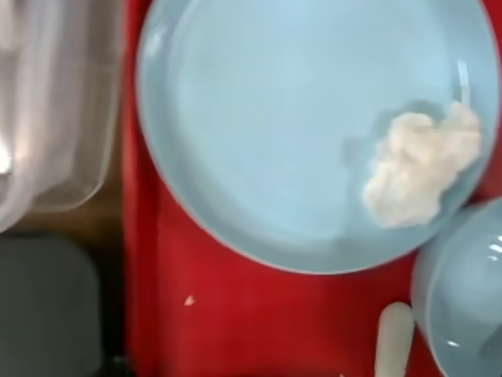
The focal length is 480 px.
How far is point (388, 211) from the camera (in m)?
0.269
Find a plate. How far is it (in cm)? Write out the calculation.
Pixel: (291, 91)
Endpoints: (138, 109), (498, 109)
Span in the image = 498 - 138 = 360 px
Actual span ≈ 18.4 cm
Depth = focal length × actual span / span in the image = 480 × 18.4 / 360 = 24.5 cm
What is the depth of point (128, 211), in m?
0.232
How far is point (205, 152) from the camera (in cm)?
24.7
